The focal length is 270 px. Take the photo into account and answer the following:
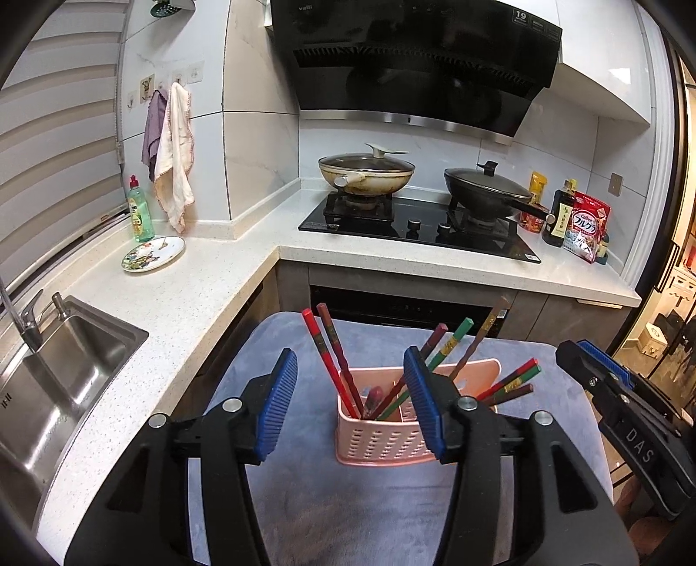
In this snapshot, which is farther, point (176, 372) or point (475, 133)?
point (475, 133)

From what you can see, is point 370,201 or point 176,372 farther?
point 370,201

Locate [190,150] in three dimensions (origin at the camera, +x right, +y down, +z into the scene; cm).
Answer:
(-42.5, -35.5, 56.3)

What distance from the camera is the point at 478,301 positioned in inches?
27.01

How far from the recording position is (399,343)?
490 mm

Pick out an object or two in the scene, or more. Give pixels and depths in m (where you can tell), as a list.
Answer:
- white L-shaped counter [196, 296]: 0.479 m
- patterned plate [153, 254]: 0.601 m
- green soap bottle [140, 213]: 0.644 m
- cereal bag [585, 231]
- pink perforated utensil basket [383, 440]: 0.242 m
- black hob [418, 227]: 0.753 m

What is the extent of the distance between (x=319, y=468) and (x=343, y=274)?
49.6cm

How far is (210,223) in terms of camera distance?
673mm

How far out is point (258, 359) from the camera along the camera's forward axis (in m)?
0.435

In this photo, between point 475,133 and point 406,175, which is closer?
point 406,175

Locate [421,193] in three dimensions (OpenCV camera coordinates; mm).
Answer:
(313, -389, 1089)

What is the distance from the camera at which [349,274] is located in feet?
2.303

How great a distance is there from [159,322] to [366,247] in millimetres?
514

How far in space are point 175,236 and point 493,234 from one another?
3.387 feet

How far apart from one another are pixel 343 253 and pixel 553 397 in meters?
0.580

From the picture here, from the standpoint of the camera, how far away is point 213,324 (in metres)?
0.420

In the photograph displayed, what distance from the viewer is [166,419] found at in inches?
2.51

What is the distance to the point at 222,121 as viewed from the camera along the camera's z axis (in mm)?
522
